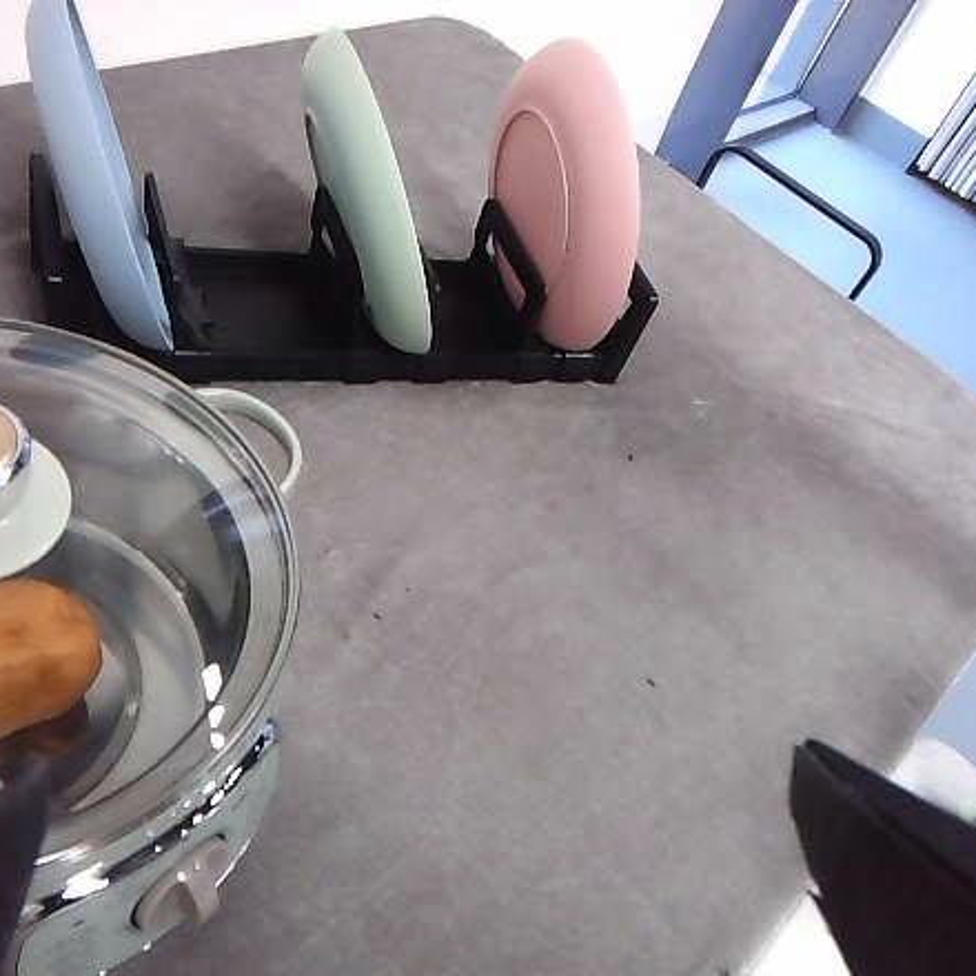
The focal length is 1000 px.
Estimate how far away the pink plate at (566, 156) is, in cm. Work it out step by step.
Actual size: about 19.6 cm
Edges: (553, 43), (577, 348)
Apparent size = sqrt((577 - 553)^2 + (348 - 43)^2) = 306 px
Depth = focal length * actual size / apparent size = 1000 * 19.6 / 306 = 64.1 cm
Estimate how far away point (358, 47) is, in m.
1.03
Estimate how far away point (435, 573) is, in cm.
60.2
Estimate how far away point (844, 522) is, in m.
0.75
